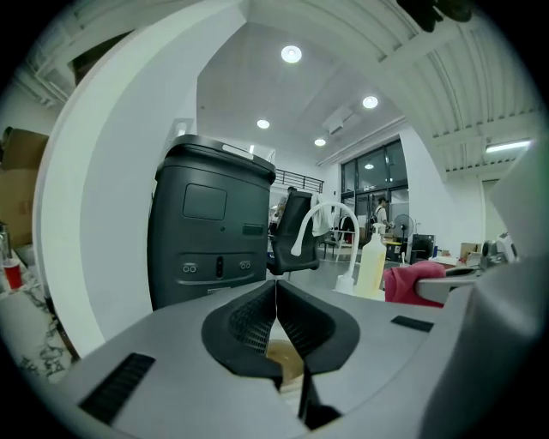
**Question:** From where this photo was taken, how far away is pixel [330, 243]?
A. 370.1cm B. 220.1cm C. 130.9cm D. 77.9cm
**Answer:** A

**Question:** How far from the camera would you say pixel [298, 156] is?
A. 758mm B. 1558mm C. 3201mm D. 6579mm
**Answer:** D

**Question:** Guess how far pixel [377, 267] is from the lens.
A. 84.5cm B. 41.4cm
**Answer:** B

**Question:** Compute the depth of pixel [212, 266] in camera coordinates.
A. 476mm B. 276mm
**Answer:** A

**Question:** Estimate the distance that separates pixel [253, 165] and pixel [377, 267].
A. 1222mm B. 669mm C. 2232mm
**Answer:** B

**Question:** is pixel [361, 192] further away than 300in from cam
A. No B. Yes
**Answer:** A

